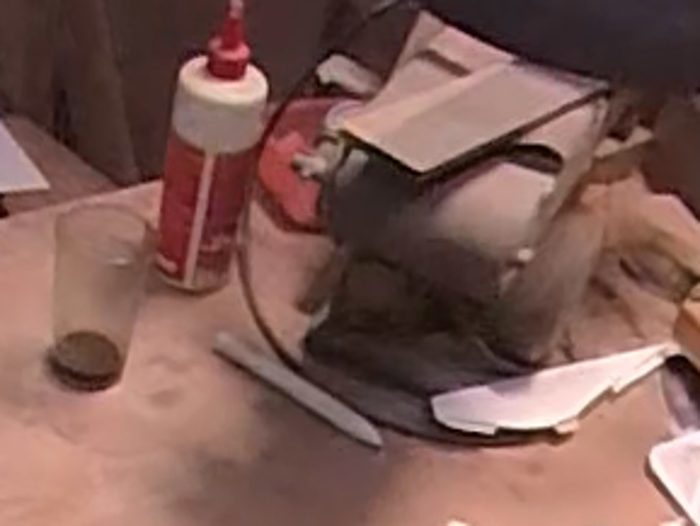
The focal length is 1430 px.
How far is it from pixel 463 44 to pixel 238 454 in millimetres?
321

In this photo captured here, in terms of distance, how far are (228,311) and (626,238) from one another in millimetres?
384

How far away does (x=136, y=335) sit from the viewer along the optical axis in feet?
3.502

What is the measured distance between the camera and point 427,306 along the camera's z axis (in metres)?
1.088

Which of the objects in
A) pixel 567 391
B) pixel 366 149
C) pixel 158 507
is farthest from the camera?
pixel 567 391

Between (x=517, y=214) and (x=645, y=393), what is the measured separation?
1.054ft

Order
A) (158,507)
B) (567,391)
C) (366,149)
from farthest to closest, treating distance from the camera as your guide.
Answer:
(567,391) → (158,507) → (366,149)

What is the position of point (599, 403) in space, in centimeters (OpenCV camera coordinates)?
(18.8, 10.8, 110.0)

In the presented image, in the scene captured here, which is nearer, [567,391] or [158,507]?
[158,507]

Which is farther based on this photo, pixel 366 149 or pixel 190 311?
pixel 190 311

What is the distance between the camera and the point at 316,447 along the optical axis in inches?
40.36

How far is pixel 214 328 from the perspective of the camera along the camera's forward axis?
1089mm

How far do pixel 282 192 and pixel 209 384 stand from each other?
241 mm

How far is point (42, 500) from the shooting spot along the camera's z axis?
933 millimetres

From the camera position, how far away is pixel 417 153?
0.833m

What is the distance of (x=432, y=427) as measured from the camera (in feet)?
3.451

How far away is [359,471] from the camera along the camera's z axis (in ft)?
3.317

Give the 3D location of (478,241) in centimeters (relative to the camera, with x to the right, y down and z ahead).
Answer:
(7.5, -1.2, 86.2)

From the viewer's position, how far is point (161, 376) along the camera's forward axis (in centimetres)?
104.3

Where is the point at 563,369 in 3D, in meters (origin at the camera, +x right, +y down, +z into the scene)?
(0.163, 0.083, 1.121)

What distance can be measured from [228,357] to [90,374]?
10.5cm

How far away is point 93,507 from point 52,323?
0.533 ft
